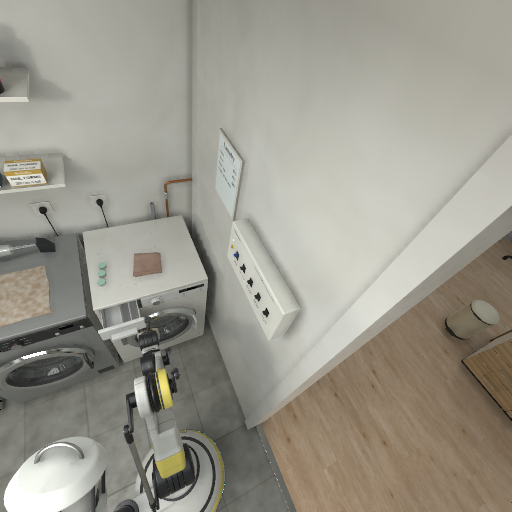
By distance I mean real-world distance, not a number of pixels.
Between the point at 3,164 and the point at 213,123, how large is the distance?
921mm

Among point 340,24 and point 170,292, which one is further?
point 170,292

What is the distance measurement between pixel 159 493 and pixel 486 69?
1.235m

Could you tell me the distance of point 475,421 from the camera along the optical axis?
2216 mm

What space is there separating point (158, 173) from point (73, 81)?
22.13 inches

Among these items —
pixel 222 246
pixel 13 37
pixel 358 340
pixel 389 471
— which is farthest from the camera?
pixel 389 471

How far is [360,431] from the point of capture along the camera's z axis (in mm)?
2017

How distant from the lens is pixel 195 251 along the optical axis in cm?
170.5

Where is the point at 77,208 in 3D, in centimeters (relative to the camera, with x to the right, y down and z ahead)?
(-101.0, -26.9, 155.1)

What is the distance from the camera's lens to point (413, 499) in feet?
5.970

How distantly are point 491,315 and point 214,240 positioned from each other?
2563mm

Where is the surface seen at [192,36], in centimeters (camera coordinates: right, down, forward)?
(-27.1, -93.6, 116.9)

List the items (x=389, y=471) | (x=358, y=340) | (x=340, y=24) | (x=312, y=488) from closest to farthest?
1. (x=340, y=24)
2. (x=358, y=340)
3. (x=312, y=488)
4. (x=389, y=471)

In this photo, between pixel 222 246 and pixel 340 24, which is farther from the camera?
pixel 222 246

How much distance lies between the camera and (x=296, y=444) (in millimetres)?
1894

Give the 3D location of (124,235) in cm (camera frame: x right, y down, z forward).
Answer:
(-80.7, -12.6, 168.3)

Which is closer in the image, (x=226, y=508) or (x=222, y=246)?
(x=222, y=246)

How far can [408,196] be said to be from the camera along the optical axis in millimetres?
463

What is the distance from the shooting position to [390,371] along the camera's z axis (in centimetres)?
235.1

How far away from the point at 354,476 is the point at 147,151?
241.8cm

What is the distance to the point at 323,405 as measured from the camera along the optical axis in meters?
2.083

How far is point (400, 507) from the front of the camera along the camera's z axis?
1781 mm

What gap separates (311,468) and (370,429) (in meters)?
0.542
